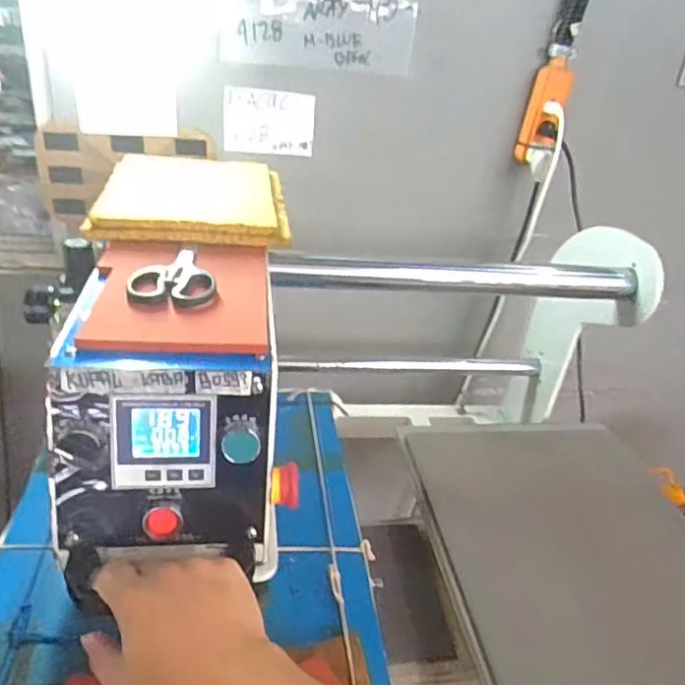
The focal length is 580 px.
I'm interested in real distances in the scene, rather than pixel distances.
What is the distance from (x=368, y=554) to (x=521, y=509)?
405 millimetres

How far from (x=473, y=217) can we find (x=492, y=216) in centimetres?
3.7

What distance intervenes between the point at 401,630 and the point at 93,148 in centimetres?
93.9

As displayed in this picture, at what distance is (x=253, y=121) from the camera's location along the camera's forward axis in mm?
1005

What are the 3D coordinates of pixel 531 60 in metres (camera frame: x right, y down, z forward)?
(0.336, -0.500, 1.025)

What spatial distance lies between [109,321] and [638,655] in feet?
2.880

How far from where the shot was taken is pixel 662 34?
107.9cm

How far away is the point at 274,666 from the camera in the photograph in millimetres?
353

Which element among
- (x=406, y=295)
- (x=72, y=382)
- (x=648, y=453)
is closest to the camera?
(x=72, y=382)

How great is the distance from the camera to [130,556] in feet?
1.408

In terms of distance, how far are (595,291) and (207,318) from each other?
0.732 m

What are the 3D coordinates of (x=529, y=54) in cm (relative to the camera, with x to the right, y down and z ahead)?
(33.2, -50.9, 102.2)

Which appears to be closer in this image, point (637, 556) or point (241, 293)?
point (241, 293)

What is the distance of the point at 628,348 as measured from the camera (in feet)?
5.360

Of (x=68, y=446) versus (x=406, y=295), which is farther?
(x=406, y=295)

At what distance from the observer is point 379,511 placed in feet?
5.457

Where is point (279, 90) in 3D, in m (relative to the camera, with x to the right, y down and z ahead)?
(-0.109, -0.432, 0.990)

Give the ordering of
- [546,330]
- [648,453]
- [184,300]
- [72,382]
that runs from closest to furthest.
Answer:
[72,382] < [184,300] < [546,330] < [648,453]

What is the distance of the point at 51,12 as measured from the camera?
87.8 centimetres

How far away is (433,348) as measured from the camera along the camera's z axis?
52.28 inches

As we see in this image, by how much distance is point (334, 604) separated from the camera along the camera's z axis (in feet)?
2.003

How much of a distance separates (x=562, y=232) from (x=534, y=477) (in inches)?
17.37

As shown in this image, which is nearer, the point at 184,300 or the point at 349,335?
the point at 184,300
